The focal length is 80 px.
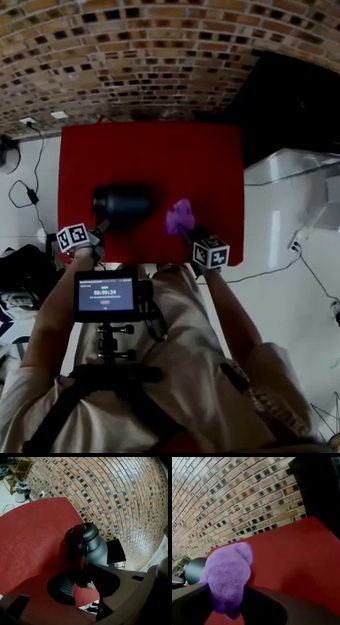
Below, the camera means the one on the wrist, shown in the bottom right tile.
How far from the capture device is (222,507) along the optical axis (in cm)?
67.5

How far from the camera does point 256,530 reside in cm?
80.9

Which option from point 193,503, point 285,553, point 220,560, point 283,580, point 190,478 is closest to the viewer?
point 220,560

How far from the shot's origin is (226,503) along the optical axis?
65.4 centimetres

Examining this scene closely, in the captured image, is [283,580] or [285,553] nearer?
[283,580]

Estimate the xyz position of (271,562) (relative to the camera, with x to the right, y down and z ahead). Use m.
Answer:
(0.063, 0.082, 0.328)

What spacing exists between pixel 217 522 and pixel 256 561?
64.2 centimetres

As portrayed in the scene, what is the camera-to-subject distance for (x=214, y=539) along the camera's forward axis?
924 mm

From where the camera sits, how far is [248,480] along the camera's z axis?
0.55m

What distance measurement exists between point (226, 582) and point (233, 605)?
3.0 centimetres

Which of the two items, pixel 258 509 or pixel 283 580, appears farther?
pixel 258 509

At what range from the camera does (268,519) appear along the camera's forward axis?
0.73 meters

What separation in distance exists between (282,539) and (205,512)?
0.76 metres

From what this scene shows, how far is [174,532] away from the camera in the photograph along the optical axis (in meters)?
0.90

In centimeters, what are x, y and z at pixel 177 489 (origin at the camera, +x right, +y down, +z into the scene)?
(-78.9, -59.0, 52.0)

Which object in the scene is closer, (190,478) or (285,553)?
(285,553)

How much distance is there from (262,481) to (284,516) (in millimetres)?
332

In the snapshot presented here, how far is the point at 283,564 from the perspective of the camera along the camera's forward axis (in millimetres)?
301

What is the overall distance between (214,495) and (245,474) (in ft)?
1.08

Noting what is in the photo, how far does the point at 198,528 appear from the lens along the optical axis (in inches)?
32.65

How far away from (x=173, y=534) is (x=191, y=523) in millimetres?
648

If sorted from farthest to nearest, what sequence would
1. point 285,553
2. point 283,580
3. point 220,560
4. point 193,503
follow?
point 193,503, point 285,553, point 283,580, point 220,560

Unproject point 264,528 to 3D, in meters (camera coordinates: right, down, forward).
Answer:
(0.083, -0.111, 0.791)
